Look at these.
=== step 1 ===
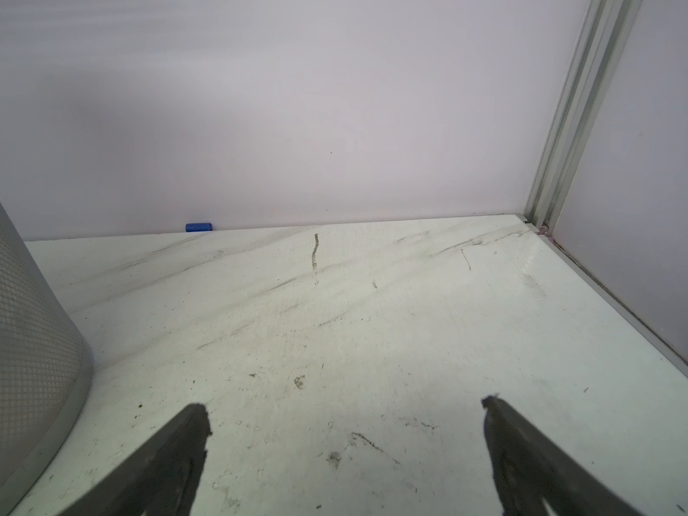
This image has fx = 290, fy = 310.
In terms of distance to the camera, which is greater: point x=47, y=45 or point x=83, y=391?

point x=47, y=45

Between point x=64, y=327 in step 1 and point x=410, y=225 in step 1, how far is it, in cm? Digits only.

36

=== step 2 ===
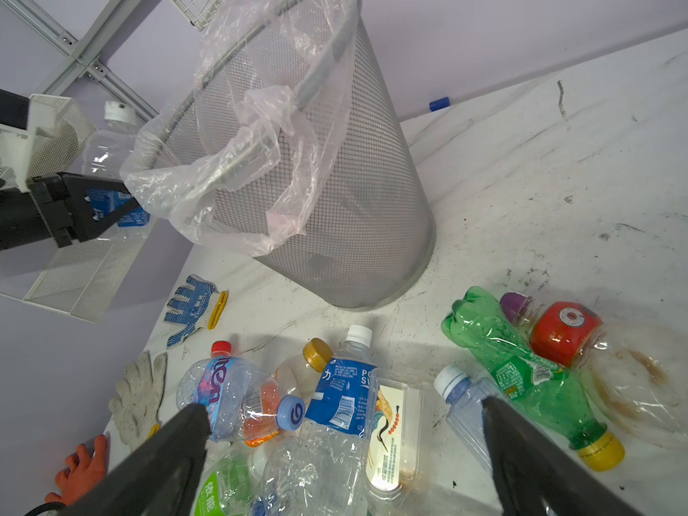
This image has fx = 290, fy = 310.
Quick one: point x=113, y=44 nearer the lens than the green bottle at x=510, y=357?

no

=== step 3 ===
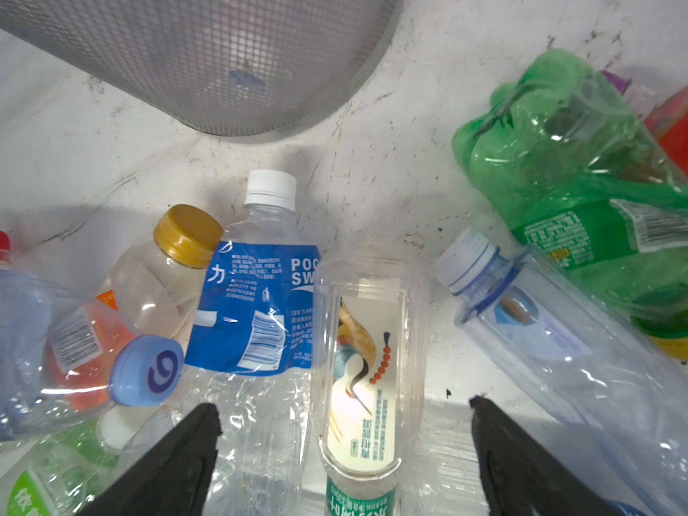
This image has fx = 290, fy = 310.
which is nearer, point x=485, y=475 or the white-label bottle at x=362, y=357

point x=485, y=475

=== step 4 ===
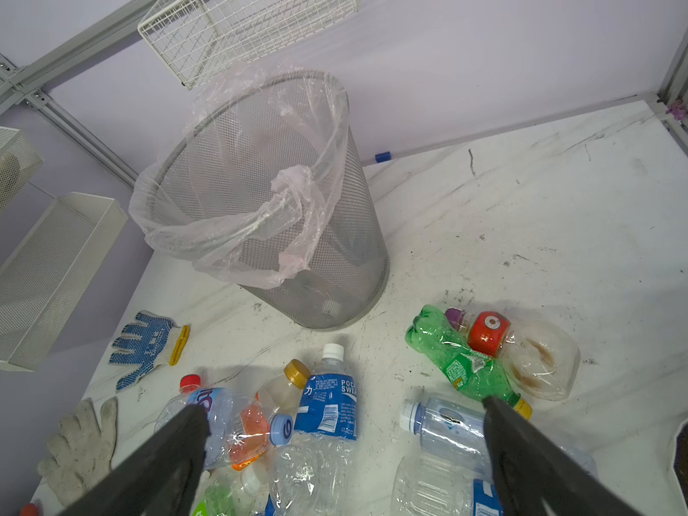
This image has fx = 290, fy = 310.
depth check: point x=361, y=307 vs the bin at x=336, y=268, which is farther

point x=361, y=307

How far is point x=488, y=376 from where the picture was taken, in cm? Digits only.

33

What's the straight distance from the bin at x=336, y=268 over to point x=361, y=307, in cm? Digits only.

12

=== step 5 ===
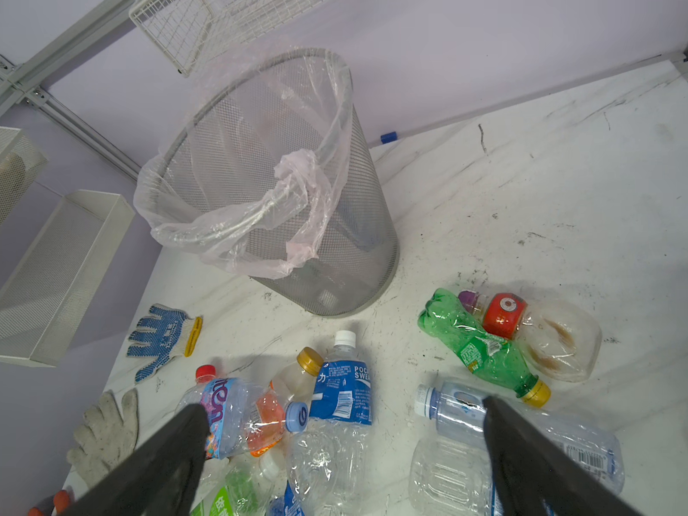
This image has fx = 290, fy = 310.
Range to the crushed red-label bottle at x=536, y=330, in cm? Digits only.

32

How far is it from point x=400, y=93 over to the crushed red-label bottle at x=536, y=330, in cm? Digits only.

46

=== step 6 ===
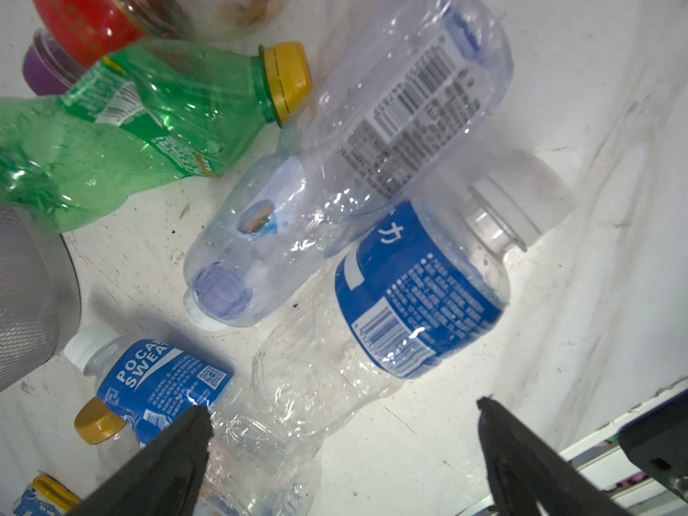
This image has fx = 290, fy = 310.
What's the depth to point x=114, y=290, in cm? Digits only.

23

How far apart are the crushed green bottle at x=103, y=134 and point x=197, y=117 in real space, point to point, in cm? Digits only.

5

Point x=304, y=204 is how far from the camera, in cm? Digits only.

11

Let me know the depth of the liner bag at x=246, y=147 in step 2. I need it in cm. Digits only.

17

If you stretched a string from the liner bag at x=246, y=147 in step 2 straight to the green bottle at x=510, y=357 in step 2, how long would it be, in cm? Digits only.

28

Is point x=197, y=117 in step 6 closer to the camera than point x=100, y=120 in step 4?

yes

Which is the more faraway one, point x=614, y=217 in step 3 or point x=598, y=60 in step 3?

point x=598, y=60 in step 3

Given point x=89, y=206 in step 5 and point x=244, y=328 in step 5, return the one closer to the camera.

point x=244, y=328 in step 5

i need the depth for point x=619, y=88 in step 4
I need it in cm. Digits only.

51

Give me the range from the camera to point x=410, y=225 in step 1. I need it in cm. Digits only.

39

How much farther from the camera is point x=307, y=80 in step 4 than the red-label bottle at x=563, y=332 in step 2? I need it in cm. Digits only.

11

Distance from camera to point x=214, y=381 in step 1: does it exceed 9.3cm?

yes

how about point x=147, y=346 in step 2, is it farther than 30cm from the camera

yes

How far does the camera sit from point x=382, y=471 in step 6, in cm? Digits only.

24

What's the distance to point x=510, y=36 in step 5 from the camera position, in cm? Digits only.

47

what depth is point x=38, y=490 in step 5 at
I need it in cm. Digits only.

57

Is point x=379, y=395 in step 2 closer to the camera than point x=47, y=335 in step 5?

yes

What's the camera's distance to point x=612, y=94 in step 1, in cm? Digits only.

32

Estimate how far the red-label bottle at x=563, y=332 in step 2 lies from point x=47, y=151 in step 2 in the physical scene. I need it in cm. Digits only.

77

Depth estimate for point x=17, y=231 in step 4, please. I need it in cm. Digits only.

58

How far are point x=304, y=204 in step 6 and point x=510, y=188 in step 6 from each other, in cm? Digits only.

8

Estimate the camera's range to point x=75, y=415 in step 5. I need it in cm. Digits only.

63

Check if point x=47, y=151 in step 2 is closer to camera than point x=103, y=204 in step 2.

no

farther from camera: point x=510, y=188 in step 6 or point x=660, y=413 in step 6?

point x=660, y=413 in step 6

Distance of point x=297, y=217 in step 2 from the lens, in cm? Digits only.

22

